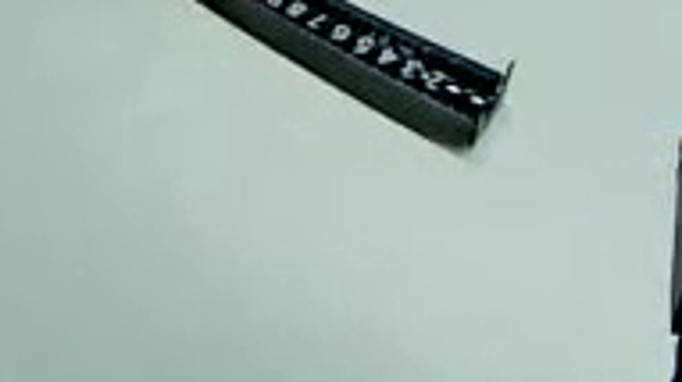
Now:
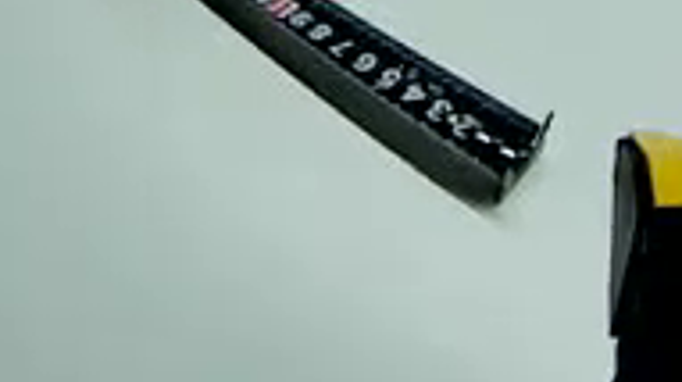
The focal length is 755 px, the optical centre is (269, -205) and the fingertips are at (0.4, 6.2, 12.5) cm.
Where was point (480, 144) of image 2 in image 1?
[451, 95]
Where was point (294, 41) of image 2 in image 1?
[273, 18]
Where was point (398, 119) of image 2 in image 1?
[376, 80]
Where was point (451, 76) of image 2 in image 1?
[419, 39]
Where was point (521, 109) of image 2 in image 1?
[483, 61]
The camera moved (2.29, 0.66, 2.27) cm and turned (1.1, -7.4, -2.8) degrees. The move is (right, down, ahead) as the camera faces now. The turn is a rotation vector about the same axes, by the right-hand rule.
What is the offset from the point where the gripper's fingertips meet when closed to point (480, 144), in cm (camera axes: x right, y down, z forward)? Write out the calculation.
Same point in image 1: (451, 95)
Lens distortion: too large to triangulate
Estimated depth ≈ 19.6 cm
Right of the camera ≈ 6.1 cm
Down from the camera ≈ 10.1 cm
From the fingertips = (right, down, depth) − fingertips = (6.1, 10.1, 19.6) − (0.4, 6.2, 12.5) = (5.7, 3.9, 7.1) cm
If I closed now, would that point be between the fingertips? no
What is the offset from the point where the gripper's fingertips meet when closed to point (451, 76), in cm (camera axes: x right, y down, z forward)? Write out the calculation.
Same point in image 1: (419, 39)
Lens distortion: too large to triangulate
Estimated depth ≈ 21.6 cm
Right of the camera ≈ 5.6 cm
Down from the camera ≈ 8.7 cm
From the fingertips = (right, down, depth) − fingertips = (5.6, 8.7, 21.6) − (0.4, 6.2, 12.5) = (5.2, 2.5, 9.1) cm
If I closed now, would that point be between the fingertips? no
